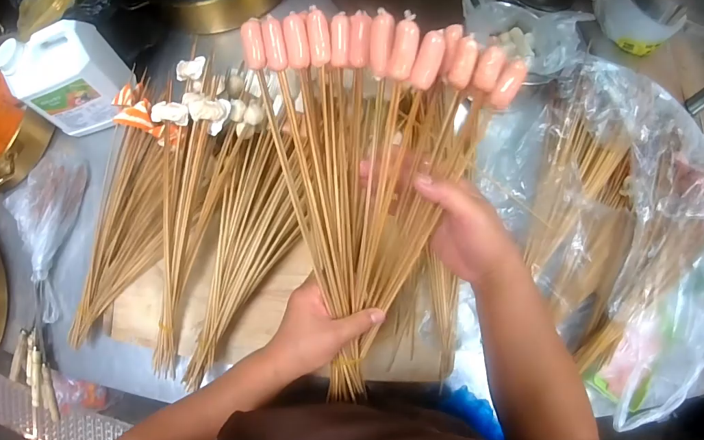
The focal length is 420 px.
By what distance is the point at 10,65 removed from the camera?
1.308 ft

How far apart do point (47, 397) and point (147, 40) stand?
0.590 metres

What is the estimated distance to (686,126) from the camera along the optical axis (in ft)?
1.719

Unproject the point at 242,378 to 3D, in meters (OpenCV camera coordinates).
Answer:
(-0.102, 0.148, 0.366)

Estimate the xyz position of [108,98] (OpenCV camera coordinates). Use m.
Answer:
(-0.361, -0.175, 0.532)

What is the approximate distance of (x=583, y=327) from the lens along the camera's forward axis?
52.8 cm

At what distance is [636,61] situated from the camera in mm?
677

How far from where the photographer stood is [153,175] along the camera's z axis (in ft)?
1.708

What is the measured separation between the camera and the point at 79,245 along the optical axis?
58.2 centimetres

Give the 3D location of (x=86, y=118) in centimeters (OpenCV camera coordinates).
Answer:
(-41.0, -15.1, 54.4)

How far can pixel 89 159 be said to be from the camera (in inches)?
23.46

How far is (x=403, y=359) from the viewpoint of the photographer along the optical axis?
0.521m

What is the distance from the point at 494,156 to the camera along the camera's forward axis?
1.890ft

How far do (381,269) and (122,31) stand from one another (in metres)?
0.523
